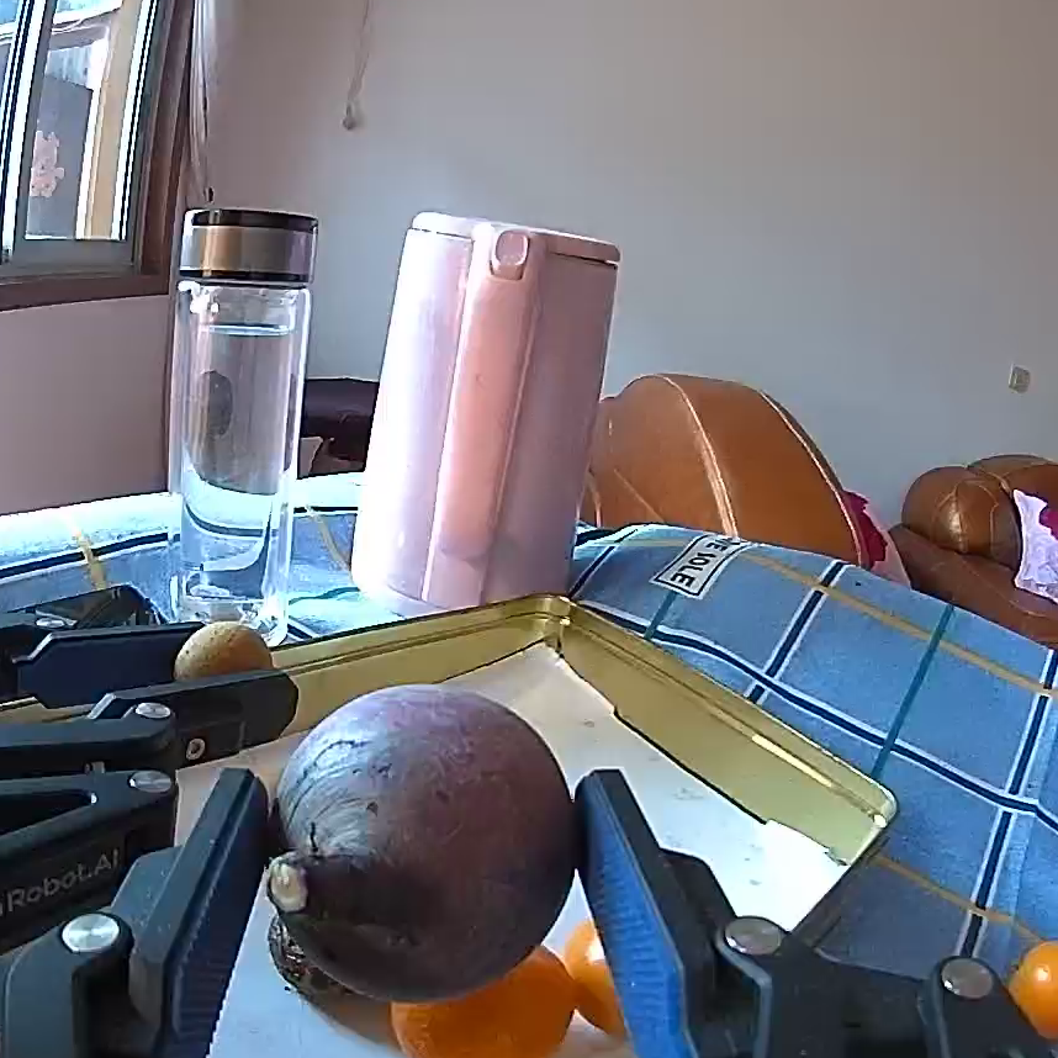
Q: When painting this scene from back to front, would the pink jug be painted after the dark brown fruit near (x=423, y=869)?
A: No.
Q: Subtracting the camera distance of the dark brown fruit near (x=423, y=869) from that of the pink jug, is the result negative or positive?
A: Positive.
